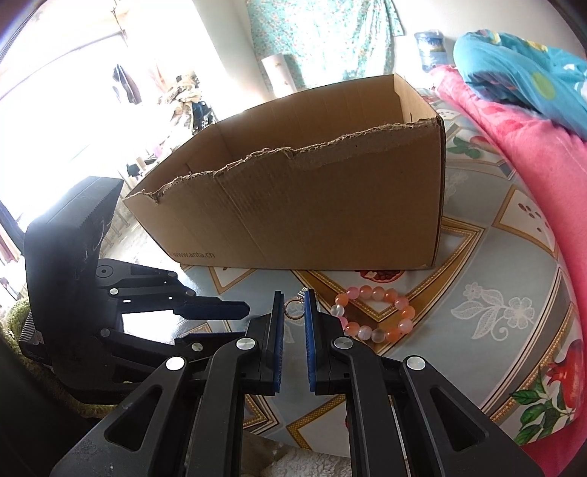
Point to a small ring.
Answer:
(293, 310)

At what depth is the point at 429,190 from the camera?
110mm

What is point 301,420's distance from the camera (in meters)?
0.115

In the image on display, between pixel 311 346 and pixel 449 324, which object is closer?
pixel 311 346

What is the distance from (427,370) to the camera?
5.9cm

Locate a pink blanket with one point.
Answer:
(537, 176)

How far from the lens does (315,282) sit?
0.192m

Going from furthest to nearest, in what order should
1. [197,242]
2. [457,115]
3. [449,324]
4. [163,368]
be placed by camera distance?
1. [457,115]
2. [197,242]
3. [449,324]
4. [163,368]

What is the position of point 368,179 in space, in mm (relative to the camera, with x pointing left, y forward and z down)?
(-41, 119, -32)

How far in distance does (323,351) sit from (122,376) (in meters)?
0.108

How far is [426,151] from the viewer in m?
0.096

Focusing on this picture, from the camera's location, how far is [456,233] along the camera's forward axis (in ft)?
0.523

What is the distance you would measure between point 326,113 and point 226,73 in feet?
5.780

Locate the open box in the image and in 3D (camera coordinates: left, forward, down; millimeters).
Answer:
(310, 206), at (-11, 145, -20)

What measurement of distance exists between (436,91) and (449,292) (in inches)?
27.73

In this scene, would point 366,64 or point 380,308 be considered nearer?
point 380,308

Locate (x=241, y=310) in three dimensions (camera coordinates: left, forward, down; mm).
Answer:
(42, 179, 59)

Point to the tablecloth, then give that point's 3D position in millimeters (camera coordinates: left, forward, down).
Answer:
(491, 308), at (-126, 102, 44)

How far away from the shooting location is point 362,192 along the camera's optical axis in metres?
0.126

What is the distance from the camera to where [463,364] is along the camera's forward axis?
0.308 ft

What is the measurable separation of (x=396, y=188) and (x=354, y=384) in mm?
101
